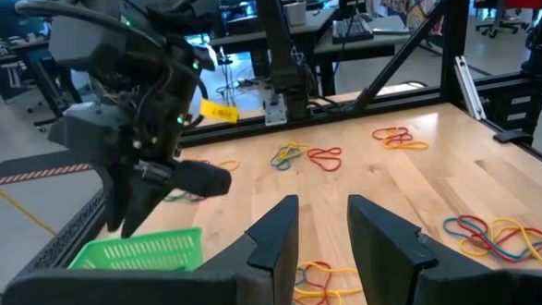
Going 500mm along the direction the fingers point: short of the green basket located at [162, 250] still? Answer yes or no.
no

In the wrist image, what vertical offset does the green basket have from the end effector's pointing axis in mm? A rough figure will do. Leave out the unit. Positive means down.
+182

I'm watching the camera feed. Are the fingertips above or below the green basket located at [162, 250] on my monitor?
above

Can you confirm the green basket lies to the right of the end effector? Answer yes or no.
no

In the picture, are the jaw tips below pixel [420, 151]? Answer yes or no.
yes

